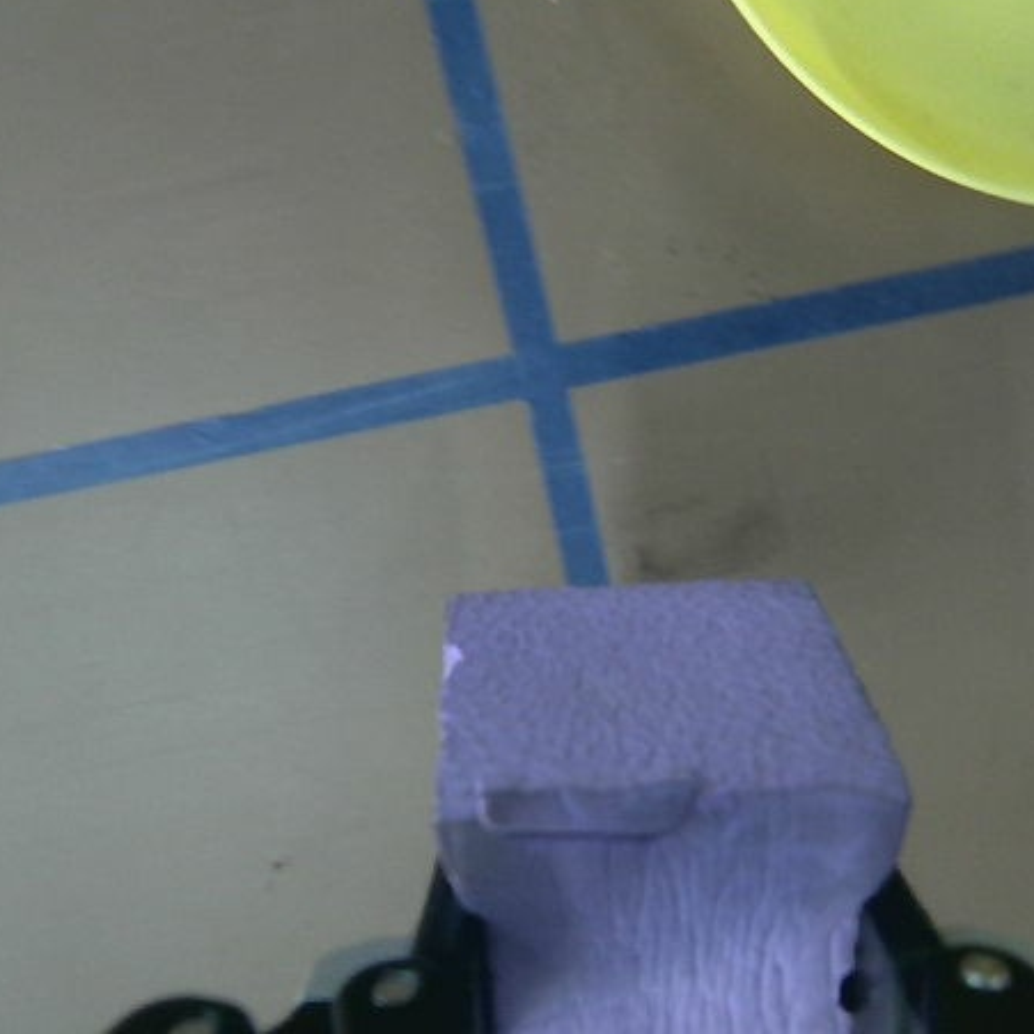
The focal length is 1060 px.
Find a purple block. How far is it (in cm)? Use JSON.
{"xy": [675, 787], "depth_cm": 11.9}
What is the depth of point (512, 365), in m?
0.232
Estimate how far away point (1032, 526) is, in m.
0.242
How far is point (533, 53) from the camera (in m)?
0.213
